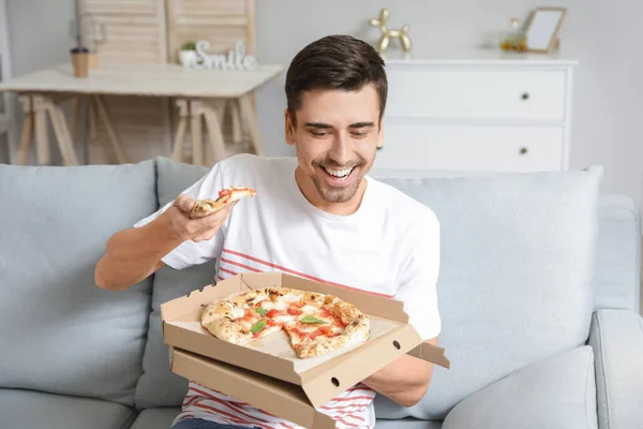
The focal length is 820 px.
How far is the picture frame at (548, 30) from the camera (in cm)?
397.3
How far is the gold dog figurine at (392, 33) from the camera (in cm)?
401.6
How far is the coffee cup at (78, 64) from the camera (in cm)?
385.9
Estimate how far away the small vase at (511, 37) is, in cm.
404.7
